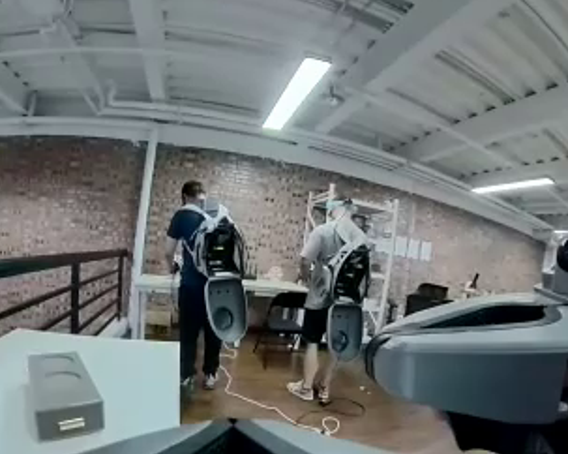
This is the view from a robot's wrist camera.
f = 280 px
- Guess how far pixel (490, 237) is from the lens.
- 4.975 m
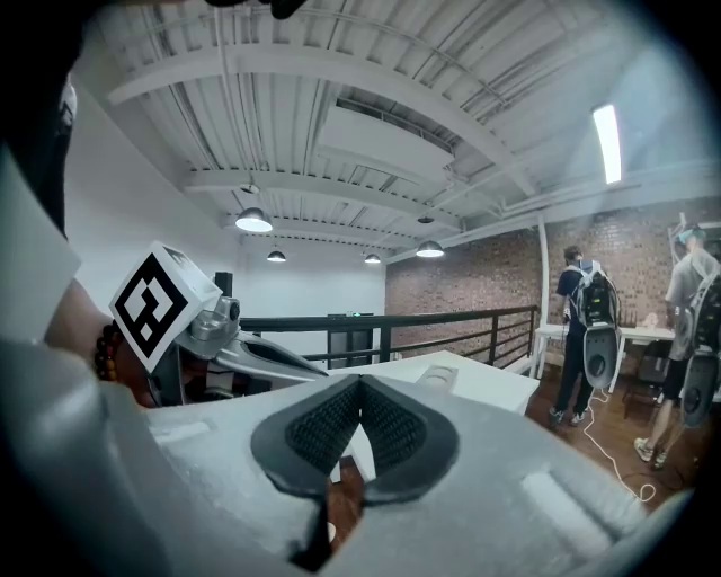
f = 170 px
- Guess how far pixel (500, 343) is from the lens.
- 1.588 m
